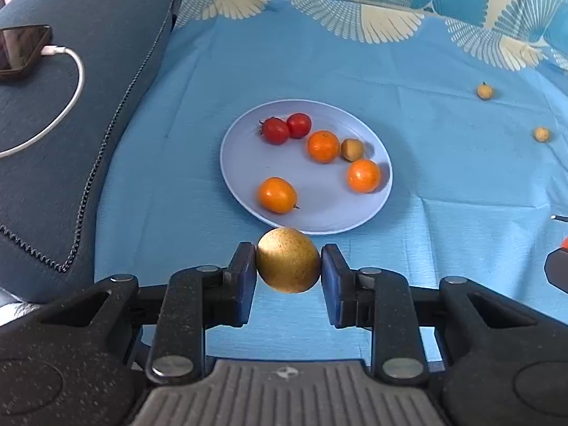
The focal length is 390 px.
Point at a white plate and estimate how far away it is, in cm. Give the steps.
Position in the image: (328, 206)
Edges: (220, 145), (391, 187)
Size in pixels = √((391 − 220)² + (187 − 145)²) = 176 px
Real size ≈ 19.8 cm
Distance from the camera = focal length × real size ÷ size in pixels = 390 × 19.8 ÷ 176 = 43.9 cm
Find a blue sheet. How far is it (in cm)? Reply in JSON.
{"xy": [475, 196], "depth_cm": 46.1}
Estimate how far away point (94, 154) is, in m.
0.38
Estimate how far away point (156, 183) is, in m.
0.41
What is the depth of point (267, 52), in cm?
59.8
